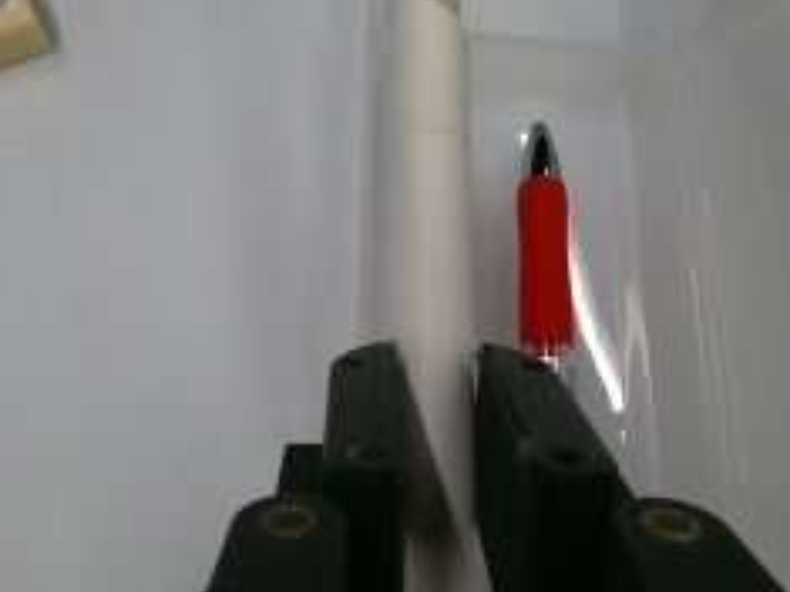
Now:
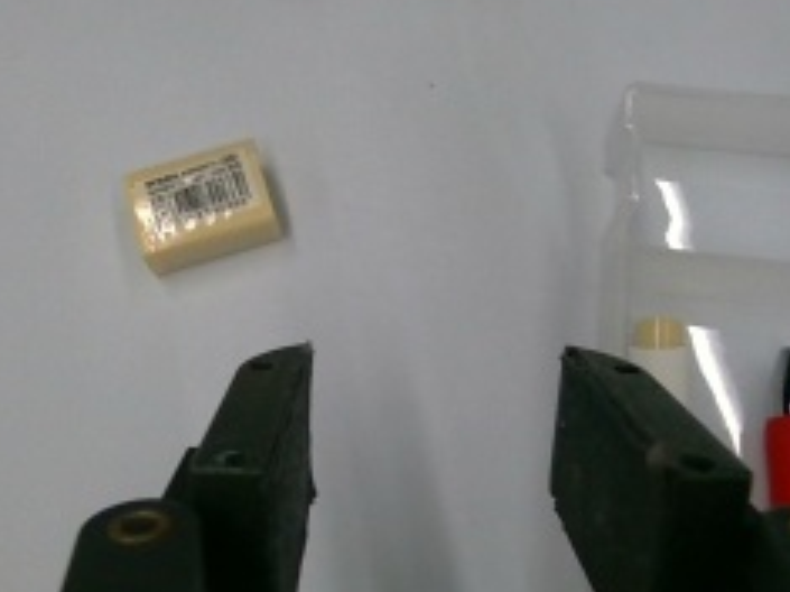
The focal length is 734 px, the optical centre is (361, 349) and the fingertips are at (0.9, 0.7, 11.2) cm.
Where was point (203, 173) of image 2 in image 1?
out of view
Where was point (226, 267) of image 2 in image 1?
out of view
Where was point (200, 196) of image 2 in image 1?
out of view
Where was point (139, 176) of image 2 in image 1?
out of view
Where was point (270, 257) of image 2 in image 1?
[40, 66]
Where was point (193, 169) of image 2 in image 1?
out of view
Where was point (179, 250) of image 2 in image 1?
out of view
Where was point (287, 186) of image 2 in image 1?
out of view
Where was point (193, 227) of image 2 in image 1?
out of view
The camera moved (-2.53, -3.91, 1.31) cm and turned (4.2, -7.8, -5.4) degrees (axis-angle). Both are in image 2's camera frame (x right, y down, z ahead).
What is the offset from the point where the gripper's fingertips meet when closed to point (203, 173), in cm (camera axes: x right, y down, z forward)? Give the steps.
Same point in image 1: out of view, so can't triangulate
Depth ≈ 17.2 cm
Right of the camera = (x − centre x) × depth / focal length = (203 − 361) × 17.2 / 734 = -3.7 cm
Down from the camera = (y − centre y) × depth / focal length = (173 − 349) × 17.2 / 734 = -4.1 cm
Offset = (right, down, depth) − fingertips = (-3.7, -4.1, 17.2) − (0.9, 0.7, 11.2) = (-4.6, -4.8, 6.0) cm
Would the fingertips close on that exact spot? no
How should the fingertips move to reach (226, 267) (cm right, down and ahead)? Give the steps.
Same point in image 1: out of view, so can't triangulate
Depth ≈ 17.8 cm
Right of the camera = (x − centre x) × depth / focal length = (226 − 361) × 17.8 / 734 = -3.3 cm
Down from the camera = (y − centre y) × depth / focal length = (267 − 349) × 17.8 / 734 = -2.0 cm
Offset = (right, down, depth) − fingertips = (-3.3, -2.0, 17.8) − (0.9, 0.7, 11.2) = (-4.2, -2.7, 6.6) cm
Would the fingertips close on that exact spot? no
